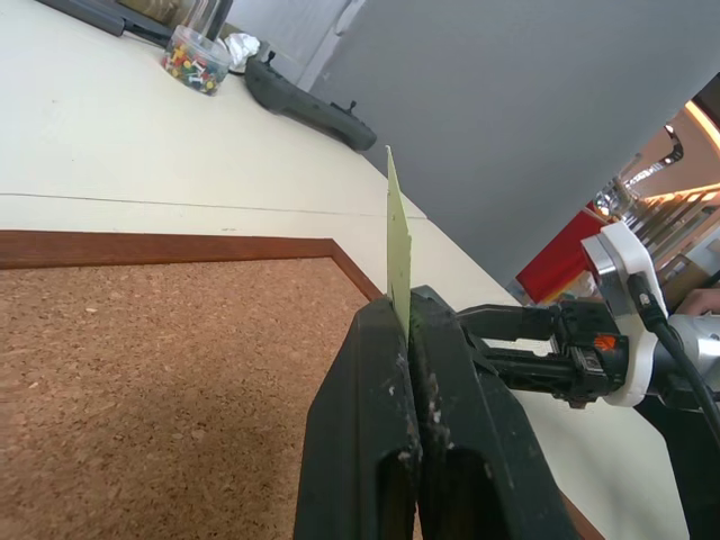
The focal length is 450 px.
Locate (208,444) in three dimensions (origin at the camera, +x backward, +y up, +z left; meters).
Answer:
(-0.140, -0.055, 0.048)

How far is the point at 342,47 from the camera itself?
2.712 ft

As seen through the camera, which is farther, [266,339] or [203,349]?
[266,339]

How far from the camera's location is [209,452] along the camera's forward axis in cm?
13.8

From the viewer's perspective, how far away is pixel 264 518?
0.133 m

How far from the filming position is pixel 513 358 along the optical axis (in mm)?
252

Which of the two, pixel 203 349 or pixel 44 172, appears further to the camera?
pixel 44 172

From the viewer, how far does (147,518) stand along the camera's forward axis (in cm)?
11.4

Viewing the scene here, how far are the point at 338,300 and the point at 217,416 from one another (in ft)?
0.406

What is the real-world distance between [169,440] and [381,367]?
97 mm

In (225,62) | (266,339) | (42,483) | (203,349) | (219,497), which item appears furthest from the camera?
(225,62)

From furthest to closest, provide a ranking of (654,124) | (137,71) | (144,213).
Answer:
1. (654,124)
2. (137,71)
3. (144,213)

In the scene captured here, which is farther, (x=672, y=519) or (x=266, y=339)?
(x=672, y=519)

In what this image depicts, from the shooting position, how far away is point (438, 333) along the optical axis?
0.241 ft

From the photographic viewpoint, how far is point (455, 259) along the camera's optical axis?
563 mm

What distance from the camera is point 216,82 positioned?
45.6 centimetres

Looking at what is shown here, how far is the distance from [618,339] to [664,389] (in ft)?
0.141

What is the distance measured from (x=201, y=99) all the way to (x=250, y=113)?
2.80 inches

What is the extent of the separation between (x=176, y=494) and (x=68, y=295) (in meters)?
0.078

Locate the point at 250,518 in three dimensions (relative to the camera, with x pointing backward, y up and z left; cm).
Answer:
(-13.0, -7.3, 3.2)

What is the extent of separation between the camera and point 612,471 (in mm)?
343

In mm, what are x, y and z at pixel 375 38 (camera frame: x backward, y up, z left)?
(-800, 427, -29)

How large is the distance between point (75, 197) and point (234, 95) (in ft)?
1.151
